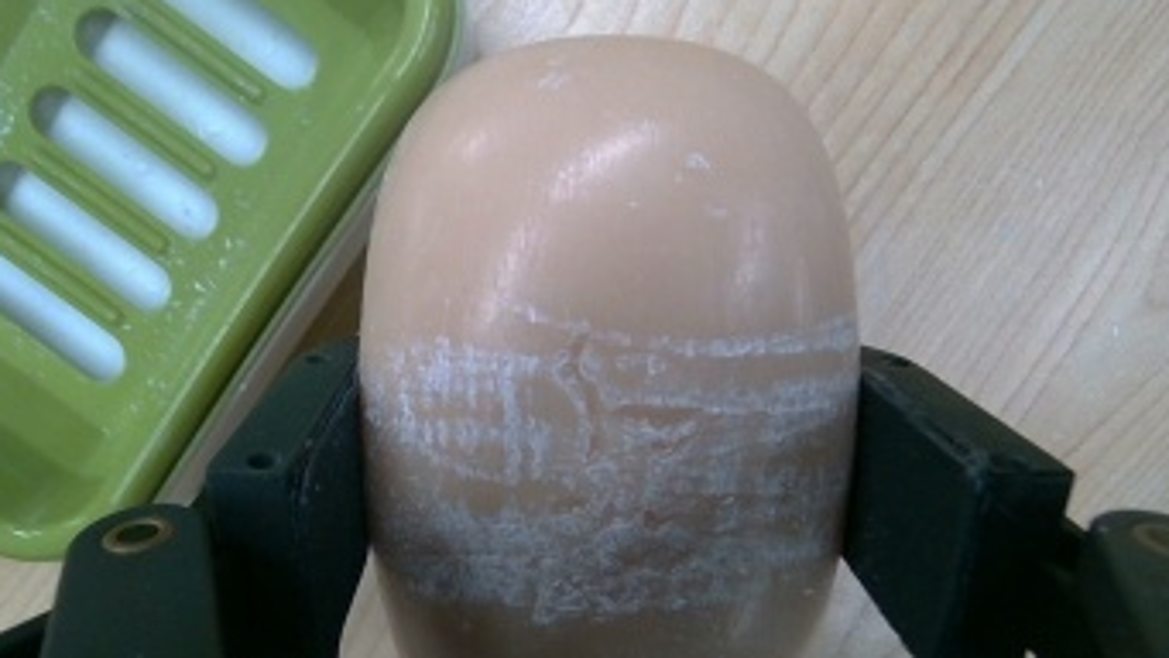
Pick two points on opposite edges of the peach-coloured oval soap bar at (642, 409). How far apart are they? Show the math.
Physical span ≈ 4.8 cm
Endpoints: (365, 409), (851, 409)
Span in pixels = 851 - 365 = 486 px
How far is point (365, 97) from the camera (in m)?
0.114
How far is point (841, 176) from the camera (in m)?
0.146
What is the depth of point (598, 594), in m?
0.070
